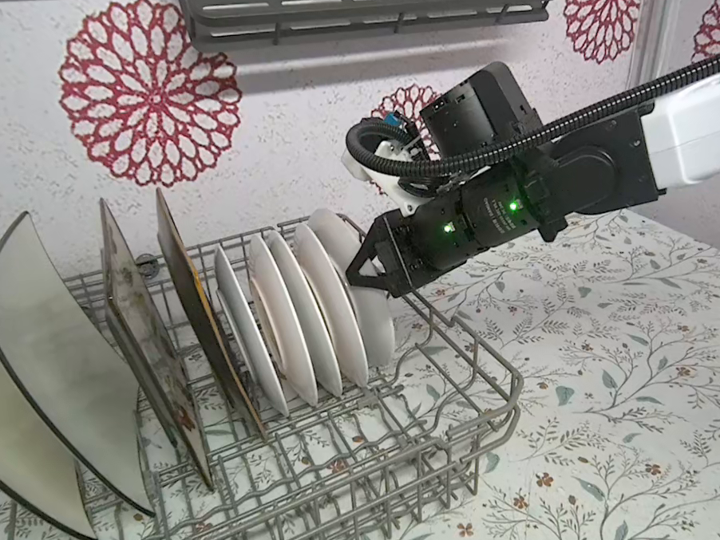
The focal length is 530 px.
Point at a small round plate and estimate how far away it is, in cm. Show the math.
Location: (276, 313)
Endpoints: (248, 240), (309, 403)
Span in the image = sqrt((309 - 248)**2 + (403 - 240)**2) = 174 px
Physical span ~ 16.3 cm
Distance from the camera = focal length * physical span / span in the image = 530 * 16.3 / 174 = 49.6 cm
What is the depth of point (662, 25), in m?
0.921
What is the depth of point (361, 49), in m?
0.754
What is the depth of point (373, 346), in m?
0.562
